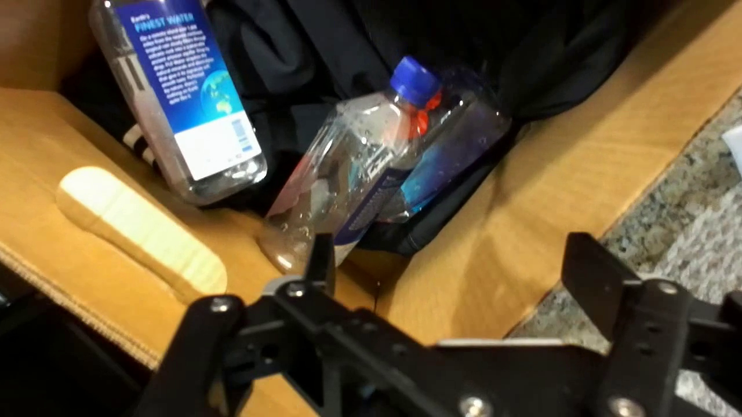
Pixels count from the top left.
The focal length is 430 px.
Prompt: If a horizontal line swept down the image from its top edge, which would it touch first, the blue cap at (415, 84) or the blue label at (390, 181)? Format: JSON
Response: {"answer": "the blue cap"}

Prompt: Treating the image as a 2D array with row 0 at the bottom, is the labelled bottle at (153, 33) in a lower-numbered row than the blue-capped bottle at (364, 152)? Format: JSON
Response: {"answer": "no"}

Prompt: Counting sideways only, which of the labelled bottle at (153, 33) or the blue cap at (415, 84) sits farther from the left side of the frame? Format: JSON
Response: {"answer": "the blue cap"}

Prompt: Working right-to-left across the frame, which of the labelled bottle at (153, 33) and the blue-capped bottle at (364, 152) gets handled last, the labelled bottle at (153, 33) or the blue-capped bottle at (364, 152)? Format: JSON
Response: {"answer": "the labelled bottle"}

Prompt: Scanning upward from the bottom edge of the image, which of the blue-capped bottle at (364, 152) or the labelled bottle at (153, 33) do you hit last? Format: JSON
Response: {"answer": "the labelled bottle"}

